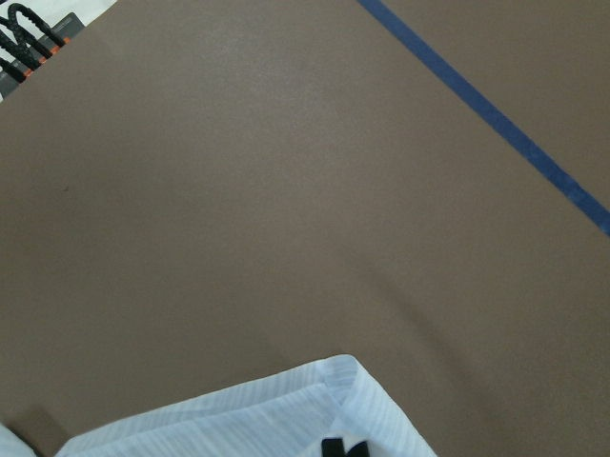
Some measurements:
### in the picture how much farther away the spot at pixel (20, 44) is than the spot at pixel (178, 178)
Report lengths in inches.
Approximately 1.7in.

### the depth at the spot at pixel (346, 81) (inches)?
10.5in, roughly.

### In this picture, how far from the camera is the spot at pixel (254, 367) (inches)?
9.5in or so.

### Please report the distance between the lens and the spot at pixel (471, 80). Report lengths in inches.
Close to 10.2in.

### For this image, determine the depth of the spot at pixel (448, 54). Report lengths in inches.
It's 10.4in away.

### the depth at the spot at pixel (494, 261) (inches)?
Close to 9.4in.

